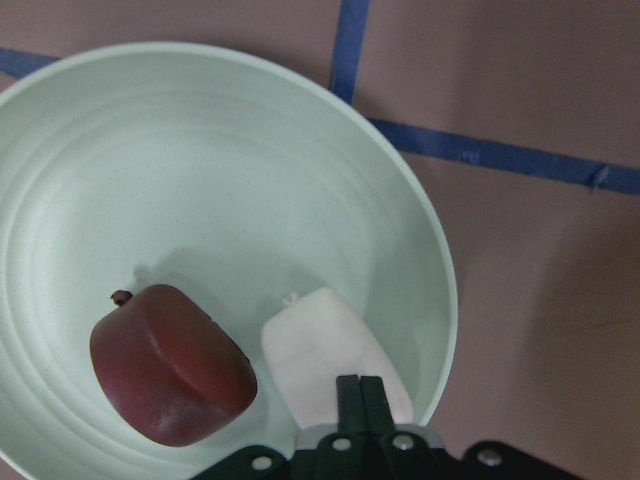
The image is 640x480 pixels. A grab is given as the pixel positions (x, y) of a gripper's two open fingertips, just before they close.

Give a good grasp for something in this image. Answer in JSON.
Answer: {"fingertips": [[138, 255], [238, 421]]}

